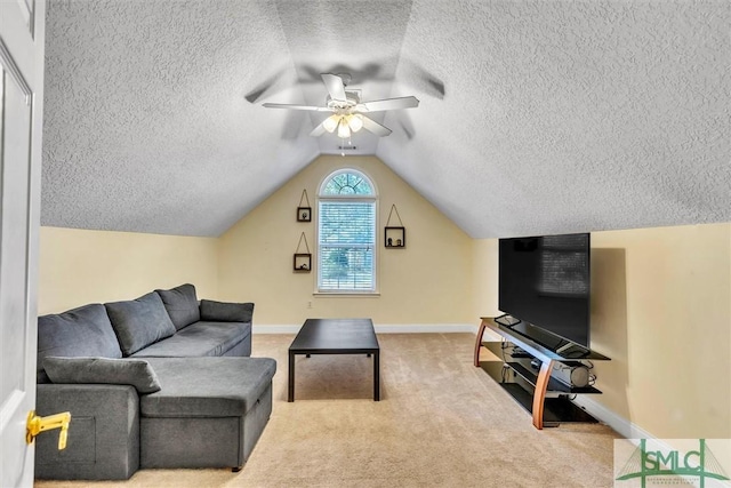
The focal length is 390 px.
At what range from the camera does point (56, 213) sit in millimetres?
2820

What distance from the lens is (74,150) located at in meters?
2.32

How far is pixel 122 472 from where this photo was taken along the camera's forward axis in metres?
2.10

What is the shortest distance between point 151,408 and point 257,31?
90.3 inches

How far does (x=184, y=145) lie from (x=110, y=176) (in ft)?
1.85

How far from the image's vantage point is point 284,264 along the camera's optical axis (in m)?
5.93

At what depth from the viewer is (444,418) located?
2926mm

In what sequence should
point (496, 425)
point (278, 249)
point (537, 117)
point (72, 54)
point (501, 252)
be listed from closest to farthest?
point (72, 54), point (537, 117), point (496, 425), point (501, 252), point (278, 249)

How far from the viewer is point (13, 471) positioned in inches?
29.7

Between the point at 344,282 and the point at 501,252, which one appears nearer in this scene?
the point at 501,252

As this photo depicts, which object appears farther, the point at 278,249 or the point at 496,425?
the point at 278,249

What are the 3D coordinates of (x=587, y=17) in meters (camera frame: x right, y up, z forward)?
(0.91, 0.92, 1.58)

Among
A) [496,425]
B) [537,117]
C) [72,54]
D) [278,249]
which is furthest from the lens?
[278,249]

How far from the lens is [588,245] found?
273 centimetres

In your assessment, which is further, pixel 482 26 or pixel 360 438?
pixel 360 438

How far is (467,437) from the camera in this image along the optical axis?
2648mm

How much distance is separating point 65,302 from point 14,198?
287 cm

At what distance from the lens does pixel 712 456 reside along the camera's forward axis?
203cm

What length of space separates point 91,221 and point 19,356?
2.88m

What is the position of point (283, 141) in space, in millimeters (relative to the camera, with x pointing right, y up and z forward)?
(-895, 1127, 4242)

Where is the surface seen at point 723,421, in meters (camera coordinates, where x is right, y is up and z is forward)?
(1.81, -0.90, 1.96)

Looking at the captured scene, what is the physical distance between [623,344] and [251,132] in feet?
11.3

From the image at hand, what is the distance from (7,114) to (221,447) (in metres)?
2.07
